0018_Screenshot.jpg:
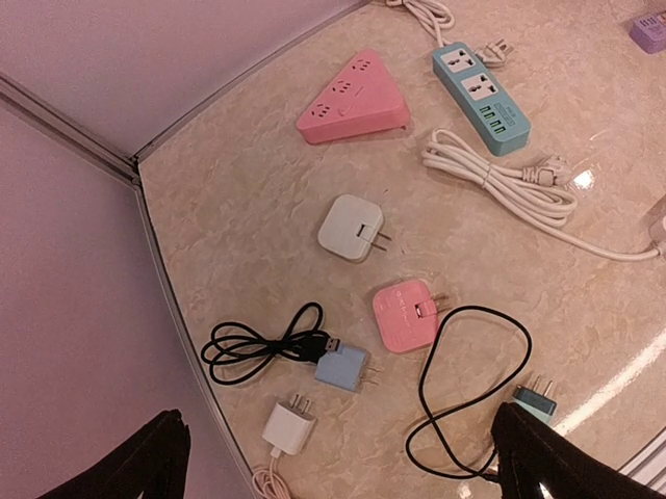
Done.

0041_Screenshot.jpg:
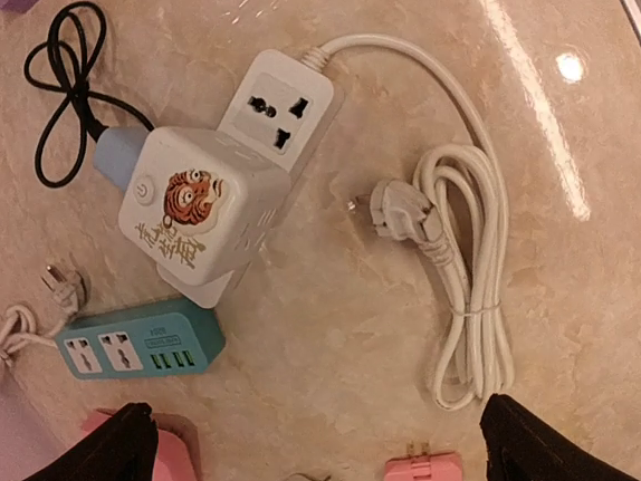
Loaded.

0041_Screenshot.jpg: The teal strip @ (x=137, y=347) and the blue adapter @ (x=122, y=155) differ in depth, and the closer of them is the blue adapter.
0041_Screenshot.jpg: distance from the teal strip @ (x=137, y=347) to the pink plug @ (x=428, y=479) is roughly 253 mm
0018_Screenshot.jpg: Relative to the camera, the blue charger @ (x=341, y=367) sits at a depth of 336 mm.
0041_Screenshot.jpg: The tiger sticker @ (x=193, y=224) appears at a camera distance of 157 mm.
